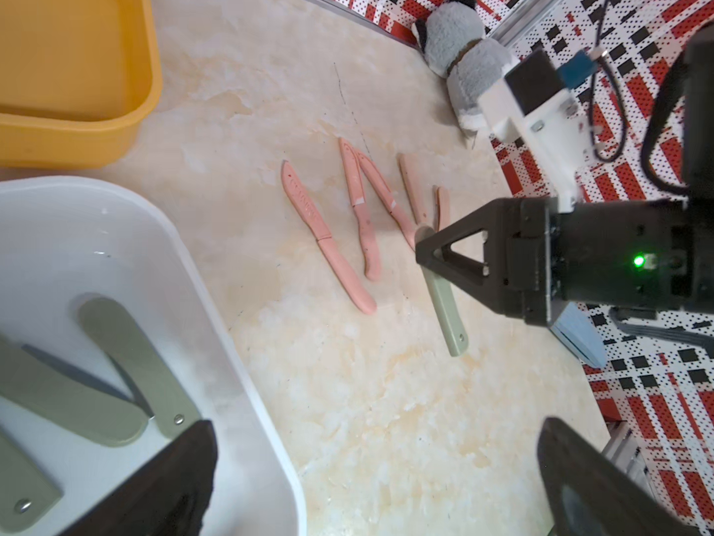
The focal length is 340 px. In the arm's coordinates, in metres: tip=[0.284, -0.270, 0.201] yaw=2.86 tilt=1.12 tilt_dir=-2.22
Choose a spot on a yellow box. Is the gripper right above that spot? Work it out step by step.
Yellow box: at (28, 72)
Spot straight below the gripper: (208, 447)
Gap right in the picture ~ -0.175 m
Gap up in the picture ~ 0.215 m
Picture right, in the arm's axes = (cos(yaw), sin(yaw)) = (cos(2.86), sin(2.86)) = (-0.961, 0.278)
Picture up, in the arm's axes = (-sin(yaw), cos(yaw)) = (-0.278, -0.961)
Move = gap right * picture right + gap up * picture up = -0.175 * (-0.961, 0.278) + 0.215 * (-0.278, -0.961) = (0.108, -0.255) m
Goal = tip + move = (0.284, -0.270) + (0.108, -0.255) = (0.392, -0.525) m
Distance to move = sqrt(0.108**2 + (-0.255)**2) = 0.277 m
Lined up (within 0.02 m)? 0.277 >= 0.02, so no
